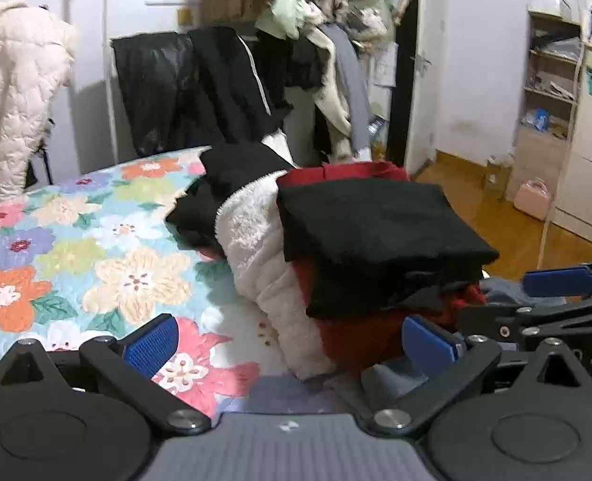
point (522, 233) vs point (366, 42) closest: point (366, 42)
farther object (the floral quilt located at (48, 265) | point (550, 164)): point (550, 164)
